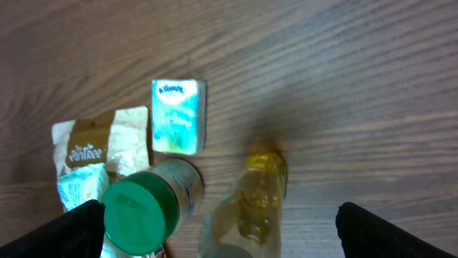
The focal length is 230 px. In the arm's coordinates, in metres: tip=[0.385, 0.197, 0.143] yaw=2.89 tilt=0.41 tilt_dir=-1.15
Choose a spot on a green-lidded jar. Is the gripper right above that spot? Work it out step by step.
Green-lidded jar: at (150, 201)
Going straight down, the gripper lands at: (264, 146)
Gap right in the picture ≈ -0.081 m
Gap up in the picture ≈ -0.034 m
Picture right, in the arm's axes = (cos(yaw), sin(yaw)) = (cos(2.89), sin(2.89)) = (-0.969, 0.249)
Picture up, in the arm's axes = (-sin(yaw), cos(yaw)) = (-0.249, -0.969)
Move = gap right × picture right + gap up × picture up = -0.081 × (-0.969, 0.249) + (-0.034) × (-0.249, -0.969) = (0.087, 0.013) m
Target = tip + move = (0.385, 0.197) + (0.087, 0.013) = (0.472, 0.210) m
Length of the move = √(0.087² + 0.013²) = 0.088 m
Lined up (within 0.02 m)? 0.088 ≥ 0.02, so no
